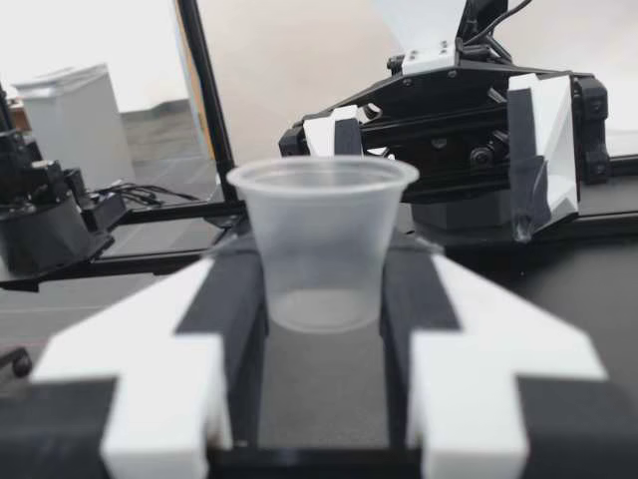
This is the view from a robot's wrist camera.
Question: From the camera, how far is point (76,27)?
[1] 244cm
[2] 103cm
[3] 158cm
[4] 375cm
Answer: [4] 375cm

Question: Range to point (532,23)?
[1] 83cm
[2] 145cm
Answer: [1] 83cm

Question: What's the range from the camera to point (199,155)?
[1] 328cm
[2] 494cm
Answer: [2] 494cm

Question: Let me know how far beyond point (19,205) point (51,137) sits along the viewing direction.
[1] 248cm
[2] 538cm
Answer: [1] 248cm

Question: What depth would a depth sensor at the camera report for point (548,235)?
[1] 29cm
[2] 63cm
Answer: [2] 63cm

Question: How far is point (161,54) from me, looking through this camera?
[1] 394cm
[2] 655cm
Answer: [1] 394cm

